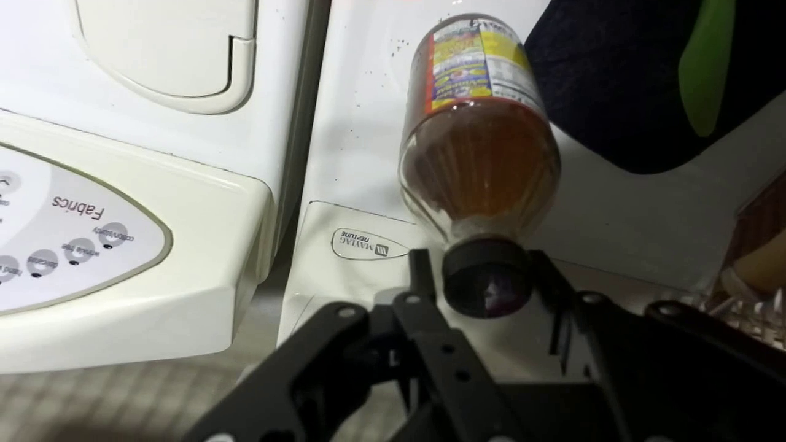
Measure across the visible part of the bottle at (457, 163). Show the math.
Actual size: about 6.9 cm
Edge pixels: (401, 156), (559, 176)
Apparent size = sqrt((559 - 401)^2 + (176 - 156)^2) = 159 px
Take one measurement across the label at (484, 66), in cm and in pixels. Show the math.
Actual size: about 5.2 cm
Edge pixels: (429, 65), (530, 68)
Apparent size = sqrt((530 - 429)^2 + (68 - 65)^2) = 101 px
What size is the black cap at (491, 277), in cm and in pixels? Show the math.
Actual size: about 2.8 cm
Edge pixels: (444, 282), (527, 274)
Apparent size = sqrt((527 - 444)^2 + (282 - 274)^2) = 83 px
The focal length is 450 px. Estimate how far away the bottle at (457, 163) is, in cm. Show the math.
Distance from the camera = focal length * actual size / apparent size = 450 * 6.9 / 159 = 19.5 cm
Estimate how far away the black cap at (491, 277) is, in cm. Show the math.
Distance from the camera = focal length * actual size / apparent size = 450 * 2.8 / 83 = 15.2 cm
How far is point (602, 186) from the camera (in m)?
0.351
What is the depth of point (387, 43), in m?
0.293
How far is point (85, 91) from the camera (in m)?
0.330
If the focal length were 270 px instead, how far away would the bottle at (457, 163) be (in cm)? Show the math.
Distance from the camera = focal length * actual size / apparent size = 270 * 6.9 / 159 = 11.7 cm
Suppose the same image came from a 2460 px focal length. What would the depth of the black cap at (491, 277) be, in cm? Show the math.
Distance from the camera = focal length * actual size / apparent size = 2460 * 2.8 / 83 = 83.0 cm
